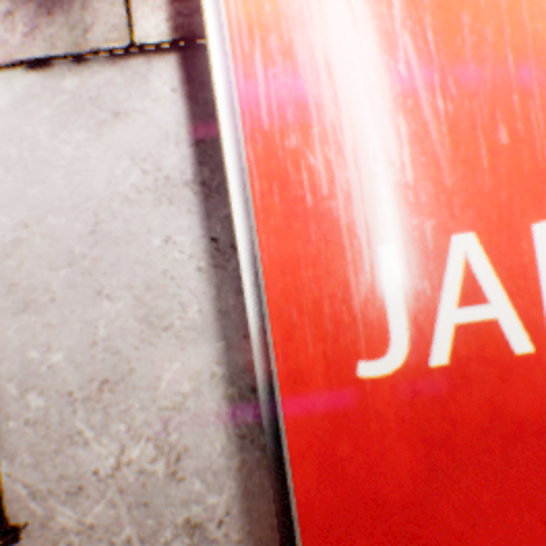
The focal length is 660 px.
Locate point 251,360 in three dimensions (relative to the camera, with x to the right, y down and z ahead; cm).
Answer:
(-11, 41, 314)

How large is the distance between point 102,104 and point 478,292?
6.25ft

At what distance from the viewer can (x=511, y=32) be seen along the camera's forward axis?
246 cm

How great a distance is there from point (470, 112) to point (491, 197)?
325mm

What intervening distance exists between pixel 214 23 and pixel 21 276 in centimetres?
151

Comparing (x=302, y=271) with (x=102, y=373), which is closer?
(x=302, y=271)

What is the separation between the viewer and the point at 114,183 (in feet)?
10.2

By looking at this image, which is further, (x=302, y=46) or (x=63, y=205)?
(x=63, y=205)

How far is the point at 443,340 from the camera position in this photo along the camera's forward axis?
247cm

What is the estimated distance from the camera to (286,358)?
96.9 inches

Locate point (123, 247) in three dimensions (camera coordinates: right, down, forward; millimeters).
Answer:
(-715, -128, 3122)

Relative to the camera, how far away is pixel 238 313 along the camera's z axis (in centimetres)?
314

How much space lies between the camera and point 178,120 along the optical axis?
3.12 metres

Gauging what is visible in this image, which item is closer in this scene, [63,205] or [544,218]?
[544,218]

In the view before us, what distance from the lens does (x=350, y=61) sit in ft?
8.05

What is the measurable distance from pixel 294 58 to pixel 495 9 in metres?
0.77

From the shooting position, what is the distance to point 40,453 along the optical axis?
3.14m

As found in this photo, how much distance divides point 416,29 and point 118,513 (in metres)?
2.49

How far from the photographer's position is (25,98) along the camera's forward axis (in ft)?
10.1

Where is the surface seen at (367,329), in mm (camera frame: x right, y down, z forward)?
(345, 206, 2467)

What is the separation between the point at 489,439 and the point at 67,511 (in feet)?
6.40
